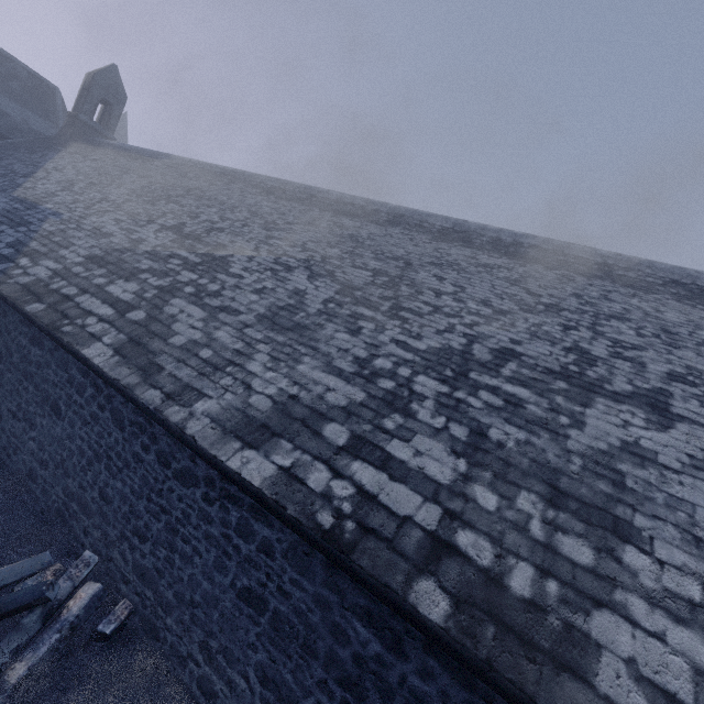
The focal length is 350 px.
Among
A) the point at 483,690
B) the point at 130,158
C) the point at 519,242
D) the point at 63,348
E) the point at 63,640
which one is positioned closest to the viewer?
the point at 483,690

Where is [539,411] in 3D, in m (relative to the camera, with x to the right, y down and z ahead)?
(2.49, 0.80, 4.68)

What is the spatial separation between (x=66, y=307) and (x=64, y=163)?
41.6 ft

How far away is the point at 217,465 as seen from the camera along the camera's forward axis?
4.09 meters

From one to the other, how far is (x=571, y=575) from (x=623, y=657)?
581 millimetres

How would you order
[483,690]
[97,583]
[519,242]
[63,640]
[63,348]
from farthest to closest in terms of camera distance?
1. [519,242]
2. [63,348]
3. [97,583]
4. [63,640]
5. [483,690]

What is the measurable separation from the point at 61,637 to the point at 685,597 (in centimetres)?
627

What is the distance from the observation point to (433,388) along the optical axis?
5.00 m

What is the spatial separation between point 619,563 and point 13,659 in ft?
20.1

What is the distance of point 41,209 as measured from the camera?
10445 mm

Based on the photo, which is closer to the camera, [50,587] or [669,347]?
[50,587]

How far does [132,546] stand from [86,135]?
23.0 m

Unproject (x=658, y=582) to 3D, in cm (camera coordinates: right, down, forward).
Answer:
(275, 207, 315)

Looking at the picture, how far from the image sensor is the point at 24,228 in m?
9.36

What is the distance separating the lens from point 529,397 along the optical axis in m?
4.89

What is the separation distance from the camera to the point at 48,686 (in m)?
3.56

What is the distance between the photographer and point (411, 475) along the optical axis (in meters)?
3.94

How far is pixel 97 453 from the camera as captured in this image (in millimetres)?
5305

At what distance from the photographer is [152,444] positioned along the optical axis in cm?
484

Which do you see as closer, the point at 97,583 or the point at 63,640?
the point at 63,640

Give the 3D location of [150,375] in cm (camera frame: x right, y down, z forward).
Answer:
(-294, 34, 512)

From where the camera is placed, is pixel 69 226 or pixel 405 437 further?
pixel 69 226

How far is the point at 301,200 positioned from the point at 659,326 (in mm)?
10289
